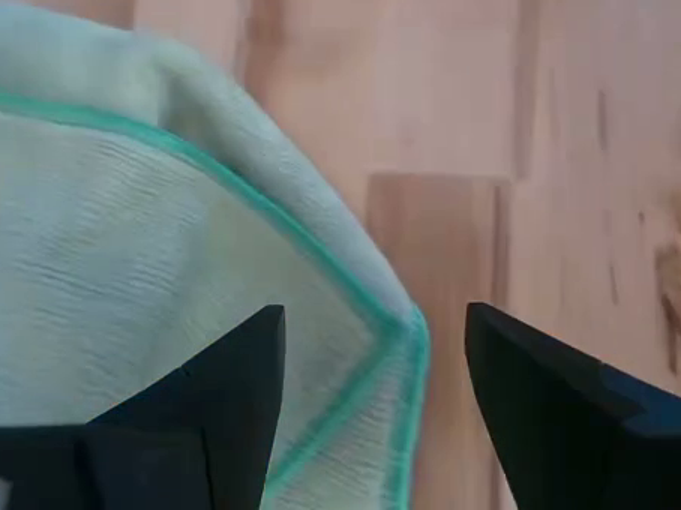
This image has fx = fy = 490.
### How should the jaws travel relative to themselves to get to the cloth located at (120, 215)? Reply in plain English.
Approximately 72 mm to the left, 14 mm up and 38 mm forward.

